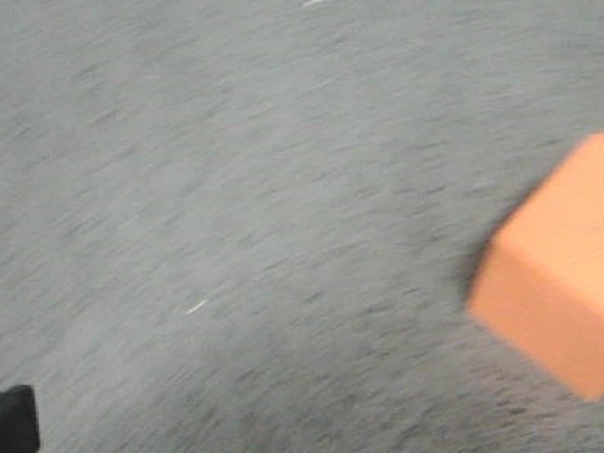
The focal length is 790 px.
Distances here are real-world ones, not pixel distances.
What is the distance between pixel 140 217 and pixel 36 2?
14.4cm

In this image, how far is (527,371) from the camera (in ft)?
1.006

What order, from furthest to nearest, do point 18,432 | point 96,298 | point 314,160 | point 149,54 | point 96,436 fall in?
point 149,54
point 314,160
point 96,298
point 96,436
point 18,432

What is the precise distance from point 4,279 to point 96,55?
123 mm

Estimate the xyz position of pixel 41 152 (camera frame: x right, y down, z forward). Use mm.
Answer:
(-119, -33, 369)

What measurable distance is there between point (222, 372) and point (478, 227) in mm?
125

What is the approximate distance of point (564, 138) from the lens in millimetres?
360

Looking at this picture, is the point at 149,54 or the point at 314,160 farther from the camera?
the point at 149,54

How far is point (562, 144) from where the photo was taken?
359 mm

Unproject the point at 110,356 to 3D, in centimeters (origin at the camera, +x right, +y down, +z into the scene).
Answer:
(-7.6, 5.2, 31.8)

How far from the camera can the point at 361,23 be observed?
1.314 ft

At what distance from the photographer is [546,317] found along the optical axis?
0.918ft

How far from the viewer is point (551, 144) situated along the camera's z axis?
1.179ft

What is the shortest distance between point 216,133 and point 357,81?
72 millimetres

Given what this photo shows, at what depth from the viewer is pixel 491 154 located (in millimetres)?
358

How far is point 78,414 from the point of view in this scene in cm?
30.7

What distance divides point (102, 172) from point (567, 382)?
21.8cm

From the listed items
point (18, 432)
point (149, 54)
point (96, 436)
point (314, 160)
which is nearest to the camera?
point (18, 432)

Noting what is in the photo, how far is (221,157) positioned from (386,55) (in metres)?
0.097

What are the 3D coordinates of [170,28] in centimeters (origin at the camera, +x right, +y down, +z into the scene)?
(-6.5, -9.9, 40.4)

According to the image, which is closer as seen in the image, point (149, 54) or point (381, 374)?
point (381, 374)

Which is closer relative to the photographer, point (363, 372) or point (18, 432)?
point (18, 432)

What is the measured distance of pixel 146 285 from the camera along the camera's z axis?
33.3 centimetres
